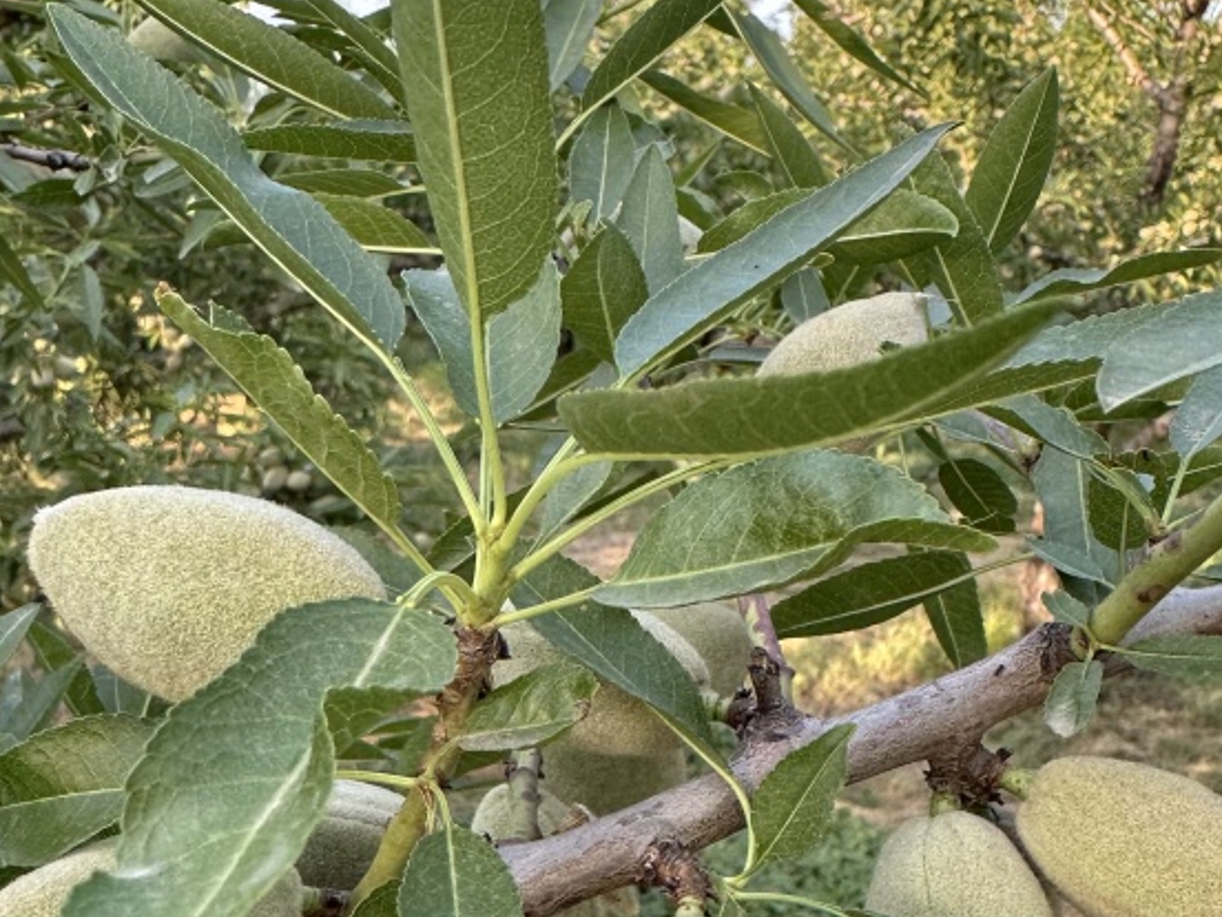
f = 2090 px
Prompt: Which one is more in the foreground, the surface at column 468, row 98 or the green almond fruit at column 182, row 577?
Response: The surface at column 468, row 98.

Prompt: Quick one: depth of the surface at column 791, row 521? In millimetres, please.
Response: Approximately 223 millimetres.

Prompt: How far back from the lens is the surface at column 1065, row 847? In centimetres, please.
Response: Approximately 31.0 centimetres.

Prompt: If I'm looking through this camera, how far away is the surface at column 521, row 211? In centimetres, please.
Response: Approximately 21.2 centimetres.

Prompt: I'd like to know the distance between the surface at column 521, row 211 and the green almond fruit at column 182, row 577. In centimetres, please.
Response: Approximately 7.1 centimetres.

